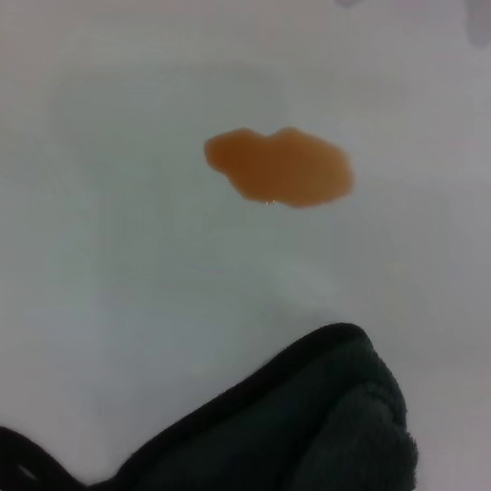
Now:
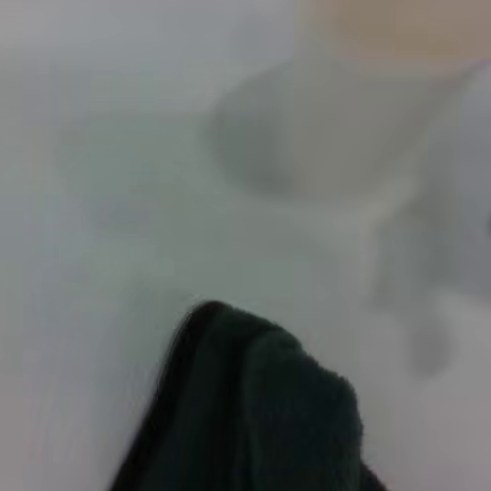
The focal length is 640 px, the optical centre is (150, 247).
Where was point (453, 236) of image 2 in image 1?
out of view
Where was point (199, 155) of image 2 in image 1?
out of view
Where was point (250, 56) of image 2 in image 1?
out of view
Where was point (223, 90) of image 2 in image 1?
out of view
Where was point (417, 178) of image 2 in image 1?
out of view
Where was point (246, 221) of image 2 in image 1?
out of view
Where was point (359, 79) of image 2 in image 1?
out of view
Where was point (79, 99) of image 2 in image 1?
out of view
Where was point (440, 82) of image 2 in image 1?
out of view
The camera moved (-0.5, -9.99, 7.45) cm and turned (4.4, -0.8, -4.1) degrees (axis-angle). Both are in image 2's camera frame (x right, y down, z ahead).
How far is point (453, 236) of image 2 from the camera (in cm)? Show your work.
In image 1: out of view, so can't triangulate
Estimated depth: about 25.4 cm
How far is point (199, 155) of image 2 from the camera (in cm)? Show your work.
In image 1: out of view, so can't triangulate
Estimated depth: about 27.4 cm
